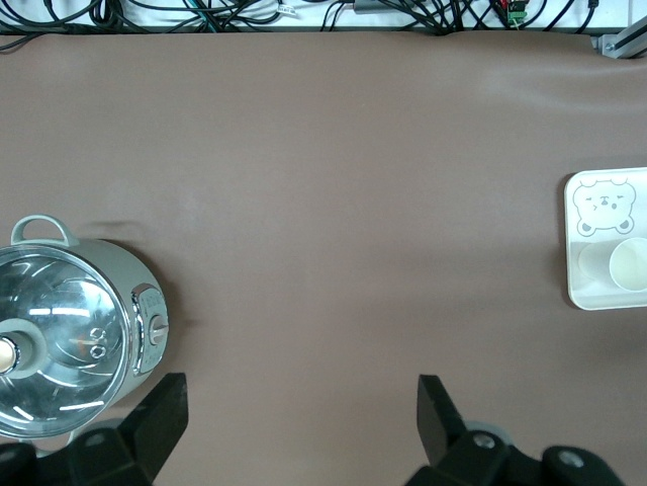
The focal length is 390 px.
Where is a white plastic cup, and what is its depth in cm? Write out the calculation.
Location: (612, 262)
Edges: (612, 241), (612, 284)
Apparent span = 284 - 241 = 43 px
Physical span: about 6.1 cm
Depth = focal length * physical span / apparent span = 390 * 6.1 / 43 = 55.3 cm
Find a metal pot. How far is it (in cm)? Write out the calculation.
Location: (84, 316)
Edges: (84, 239), (84, 424)
Apparent span = 424 - 239 = 185 px
Physical span: about 23.9 cm
Depth = focal length * physical span / apparent span = 390 * 23.9 / 185 = 50.4 cm
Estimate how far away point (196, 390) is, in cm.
62.1
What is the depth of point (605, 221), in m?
0.622
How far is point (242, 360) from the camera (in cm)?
62.0
